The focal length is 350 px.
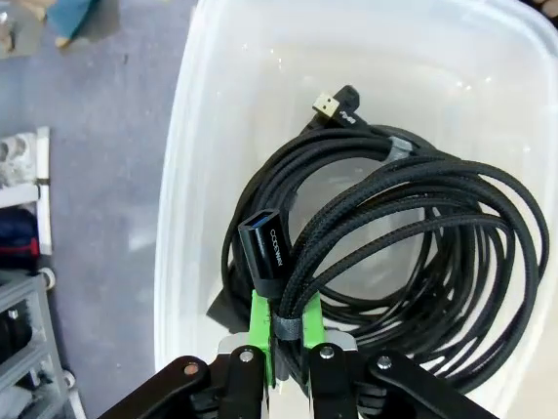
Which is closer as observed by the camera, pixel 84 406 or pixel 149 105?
pixel 149 105

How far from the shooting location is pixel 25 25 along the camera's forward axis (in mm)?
1125

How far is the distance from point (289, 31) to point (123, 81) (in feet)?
3.687

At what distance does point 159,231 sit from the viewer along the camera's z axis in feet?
0.568

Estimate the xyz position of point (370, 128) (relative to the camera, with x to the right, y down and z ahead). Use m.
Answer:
(0.053, -0.048, 0.199)

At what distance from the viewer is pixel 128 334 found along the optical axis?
125.3 centimetres

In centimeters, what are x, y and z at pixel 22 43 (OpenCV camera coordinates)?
(-113.0, -73.8, 113.7)

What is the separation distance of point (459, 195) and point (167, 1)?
131.5 centimetres

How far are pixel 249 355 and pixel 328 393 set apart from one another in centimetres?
2.9

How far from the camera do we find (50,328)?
1140 mm

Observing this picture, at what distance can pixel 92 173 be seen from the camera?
1184 millimetres

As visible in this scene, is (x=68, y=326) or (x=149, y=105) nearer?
(x=149, y=105)

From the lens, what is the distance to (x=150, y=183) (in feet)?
3.854

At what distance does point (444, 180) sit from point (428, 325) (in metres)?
0.111

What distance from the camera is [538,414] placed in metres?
0.293

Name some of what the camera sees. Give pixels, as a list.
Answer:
- coiled black cables (416, 243)

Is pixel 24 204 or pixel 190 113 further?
pixel 24 204

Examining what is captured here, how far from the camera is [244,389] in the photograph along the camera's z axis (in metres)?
0.091
